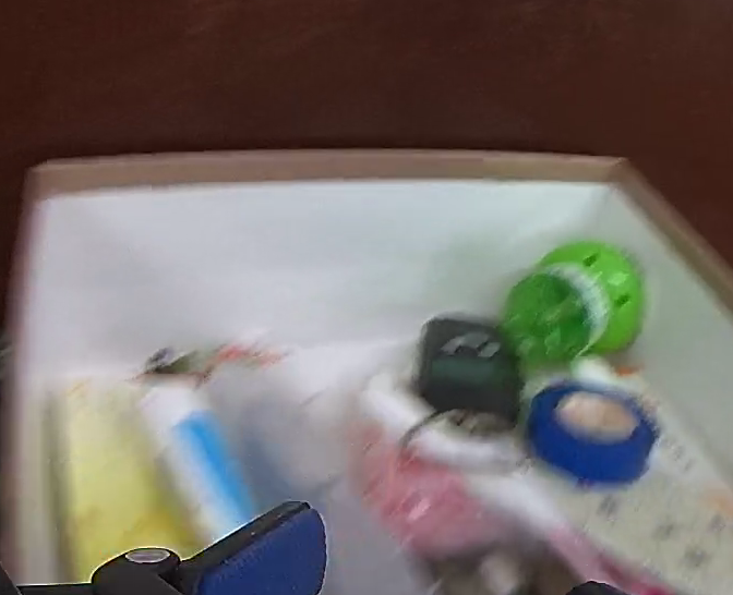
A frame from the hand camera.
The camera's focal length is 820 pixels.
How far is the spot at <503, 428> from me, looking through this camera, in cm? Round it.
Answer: 33 cm
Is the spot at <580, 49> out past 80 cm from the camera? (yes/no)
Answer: no
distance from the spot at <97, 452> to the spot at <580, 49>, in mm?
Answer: 293 mm
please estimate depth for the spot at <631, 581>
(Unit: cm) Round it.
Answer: 28 cm
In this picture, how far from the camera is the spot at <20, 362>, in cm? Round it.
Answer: 25 cm
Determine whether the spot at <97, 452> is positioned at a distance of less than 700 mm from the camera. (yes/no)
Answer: yes
